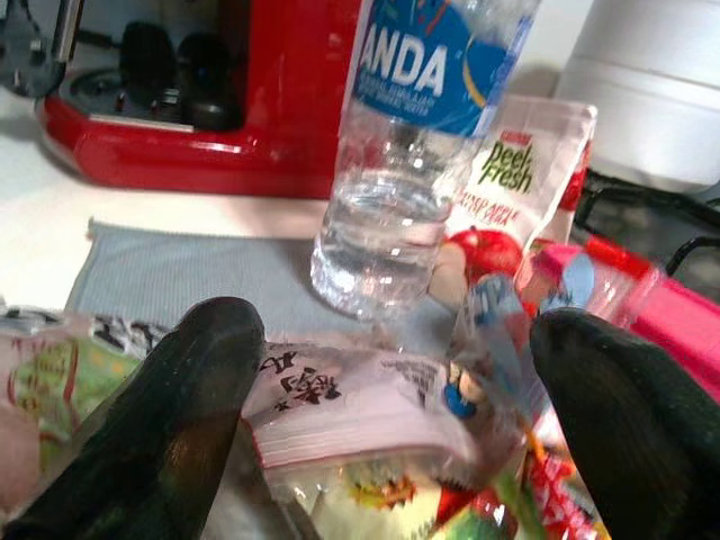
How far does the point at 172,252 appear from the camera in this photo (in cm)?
25.3

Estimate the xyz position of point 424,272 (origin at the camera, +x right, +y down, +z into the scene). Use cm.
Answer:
(3.1, 0.2, 22.9)

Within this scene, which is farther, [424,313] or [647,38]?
[647,38]

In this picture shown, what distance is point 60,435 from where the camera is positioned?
10.0 centimetres

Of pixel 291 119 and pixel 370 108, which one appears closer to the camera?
pixel 370 108

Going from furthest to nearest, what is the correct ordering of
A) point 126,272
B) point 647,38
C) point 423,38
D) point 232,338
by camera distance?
point 647,38 → point 126,272 → point 423,38 → point 232,338

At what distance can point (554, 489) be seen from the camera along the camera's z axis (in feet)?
0.331

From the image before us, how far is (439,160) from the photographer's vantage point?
184 millimetres

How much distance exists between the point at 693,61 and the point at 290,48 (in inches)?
13.12

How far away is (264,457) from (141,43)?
1.379 ft

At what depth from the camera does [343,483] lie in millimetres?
85

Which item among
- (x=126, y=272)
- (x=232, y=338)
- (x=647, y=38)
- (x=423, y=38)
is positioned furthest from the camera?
(x=647, y=38)

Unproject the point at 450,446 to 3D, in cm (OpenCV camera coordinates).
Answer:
(1.9, 3.7, 9.7)

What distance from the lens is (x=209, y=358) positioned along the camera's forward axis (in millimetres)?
73

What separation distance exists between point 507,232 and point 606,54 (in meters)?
0.287

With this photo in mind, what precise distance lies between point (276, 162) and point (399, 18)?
0.181 m

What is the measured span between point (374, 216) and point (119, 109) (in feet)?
0.691

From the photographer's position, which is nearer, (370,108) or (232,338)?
(232,338)

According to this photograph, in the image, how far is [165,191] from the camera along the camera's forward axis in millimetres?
310

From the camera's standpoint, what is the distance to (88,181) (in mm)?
303

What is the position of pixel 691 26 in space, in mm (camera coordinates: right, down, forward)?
(264, -196, 368)

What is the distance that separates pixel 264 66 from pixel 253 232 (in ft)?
0.338

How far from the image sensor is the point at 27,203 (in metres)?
0.269
